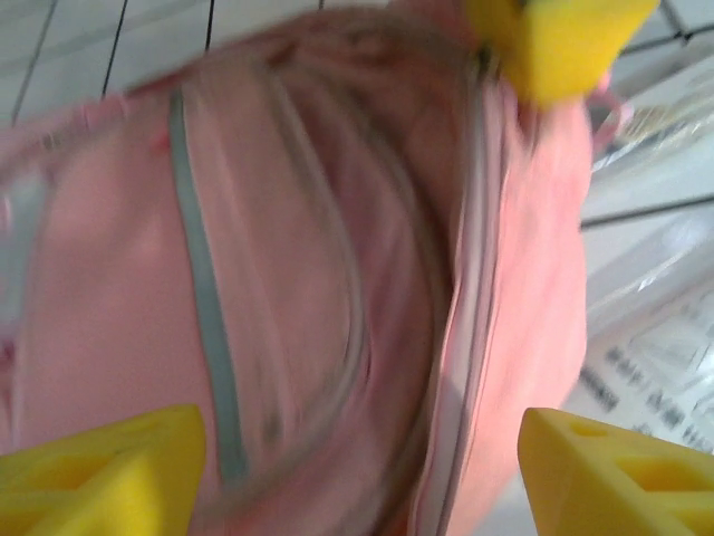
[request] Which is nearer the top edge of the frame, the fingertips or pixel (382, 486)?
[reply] the fingertips
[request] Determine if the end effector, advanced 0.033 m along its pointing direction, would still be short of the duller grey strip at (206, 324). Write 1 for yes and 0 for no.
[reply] 1
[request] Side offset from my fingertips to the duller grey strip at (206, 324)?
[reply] 0.061 m left
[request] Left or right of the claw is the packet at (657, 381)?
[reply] right
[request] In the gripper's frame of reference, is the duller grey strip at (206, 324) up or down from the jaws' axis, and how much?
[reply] 0.025 m down
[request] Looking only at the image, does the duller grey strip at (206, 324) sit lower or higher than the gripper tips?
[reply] higher
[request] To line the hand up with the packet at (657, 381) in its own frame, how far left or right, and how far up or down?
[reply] 0.113 m right, 0.039 m down
